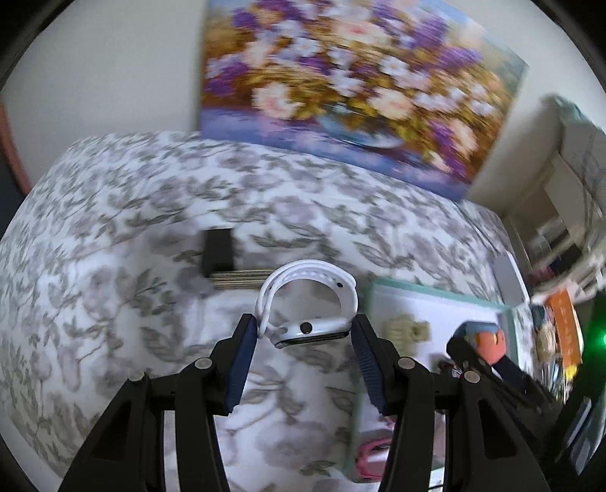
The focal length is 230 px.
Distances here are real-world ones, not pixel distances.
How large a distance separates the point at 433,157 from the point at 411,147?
4.9 cm

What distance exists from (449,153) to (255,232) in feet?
1.266

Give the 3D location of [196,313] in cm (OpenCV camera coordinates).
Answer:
(-11.3, 5.7, 22.6)

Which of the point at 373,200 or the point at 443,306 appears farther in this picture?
the point at 373,200

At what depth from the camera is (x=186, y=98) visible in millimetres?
360

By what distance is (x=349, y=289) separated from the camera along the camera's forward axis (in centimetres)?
11.8

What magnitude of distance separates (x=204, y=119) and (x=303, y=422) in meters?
0.498

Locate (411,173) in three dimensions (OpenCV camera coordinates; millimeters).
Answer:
(214, -170, 397)

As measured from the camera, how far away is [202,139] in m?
0.388

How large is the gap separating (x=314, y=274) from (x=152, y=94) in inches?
21.61

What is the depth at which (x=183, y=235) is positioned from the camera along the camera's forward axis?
0.879 ft

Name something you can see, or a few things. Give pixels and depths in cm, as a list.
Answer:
- tray (436, 299): 27.1 cm
- flower painting (341, 83): 29.4 cm
- white smartwatch (309, 331): 11.1 cm
- leaf-patterned bedspread (114, 227): 25.7 cm
- black box (218, 251): 23.8 cm
- toy (489, 341): 12.9 cm

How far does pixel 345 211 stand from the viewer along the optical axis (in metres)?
0.333

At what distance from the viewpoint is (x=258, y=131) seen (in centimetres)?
37.6

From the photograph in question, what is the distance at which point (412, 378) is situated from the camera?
6.5cm

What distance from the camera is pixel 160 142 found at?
0.371m

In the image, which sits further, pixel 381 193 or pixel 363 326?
pixel 381 193

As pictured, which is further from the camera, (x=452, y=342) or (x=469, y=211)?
(x=469, y=211)
